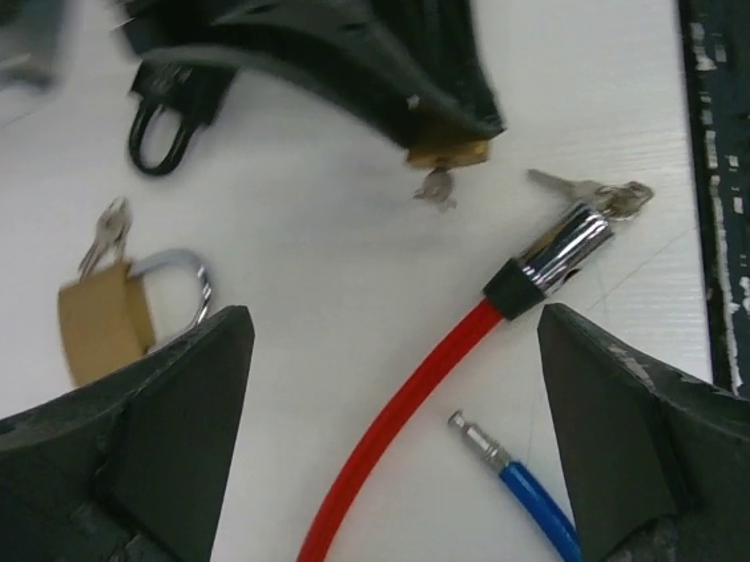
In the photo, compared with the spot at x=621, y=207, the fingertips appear lower.
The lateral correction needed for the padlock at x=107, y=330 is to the left.
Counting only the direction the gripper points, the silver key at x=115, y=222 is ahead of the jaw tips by 15 cm.
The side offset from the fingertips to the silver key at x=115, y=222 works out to 17 cm to the left.
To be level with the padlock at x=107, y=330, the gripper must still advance 9 cm.
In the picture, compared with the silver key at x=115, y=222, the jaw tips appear lower.
